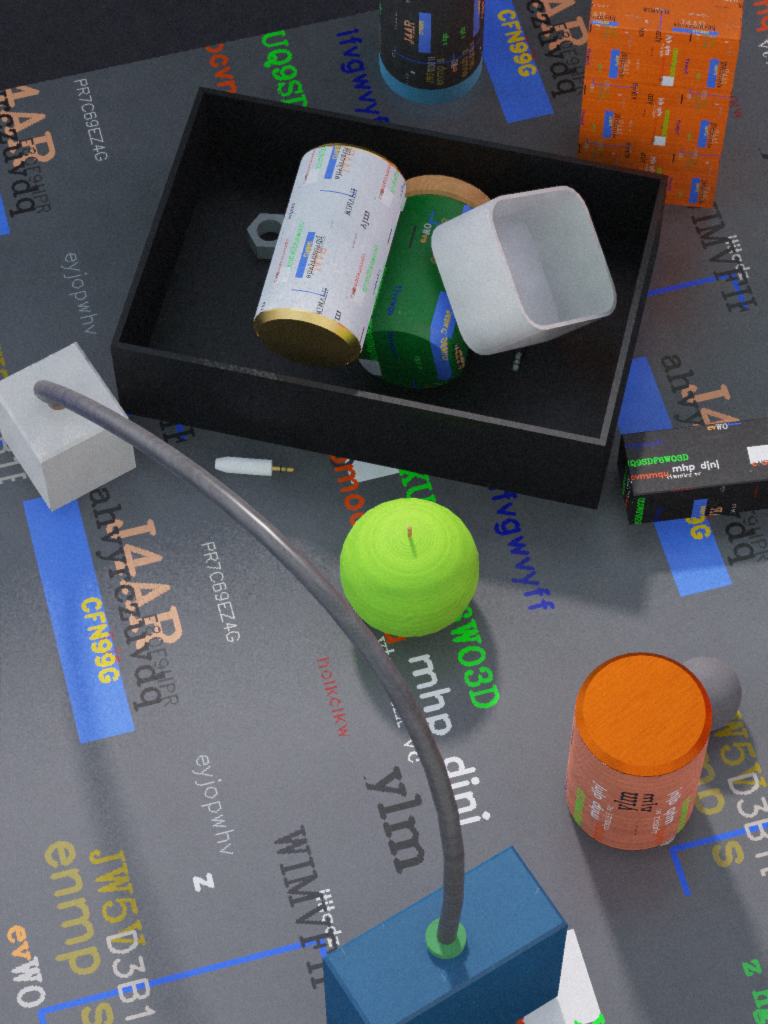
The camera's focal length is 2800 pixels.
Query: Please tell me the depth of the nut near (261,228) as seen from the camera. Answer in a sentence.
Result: The distance from the camera to the nut near (261,228) is 1.79 m.
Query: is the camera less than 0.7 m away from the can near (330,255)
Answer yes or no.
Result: no
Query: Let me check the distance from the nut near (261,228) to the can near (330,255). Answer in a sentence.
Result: The direct distance between the nut near (261,228) and the can near (330,255) works out to 0.15 m.
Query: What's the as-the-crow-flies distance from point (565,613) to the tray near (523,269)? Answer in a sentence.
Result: Measured in 3D, the distance from point (565,613) to the tray near (523,269) is 0.22 m.
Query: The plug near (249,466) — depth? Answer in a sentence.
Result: The camera is separated from the plug near (249,466) by 1.70 m.
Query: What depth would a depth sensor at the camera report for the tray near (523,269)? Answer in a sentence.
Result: In camera coordinates, the tray near (523,269) has a depth of 1.73 m.
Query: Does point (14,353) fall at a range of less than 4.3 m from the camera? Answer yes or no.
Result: yes
